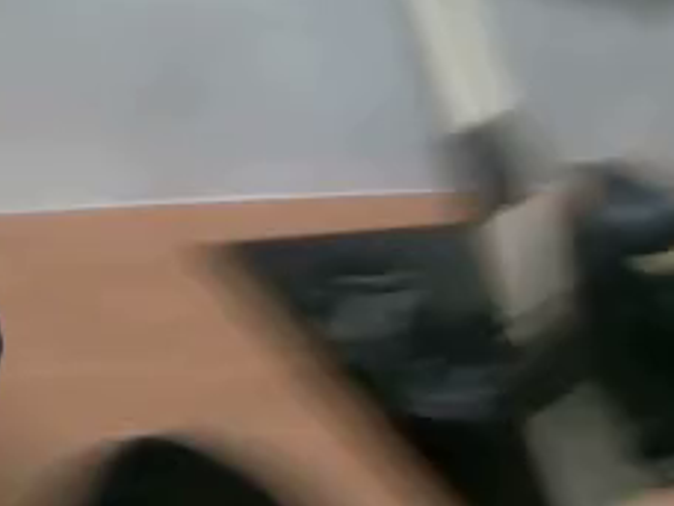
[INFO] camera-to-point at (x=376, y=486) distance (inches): 31.2
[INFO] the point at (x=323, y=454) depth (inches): 31.1
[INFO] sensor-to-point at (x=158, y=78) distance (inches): 30.3
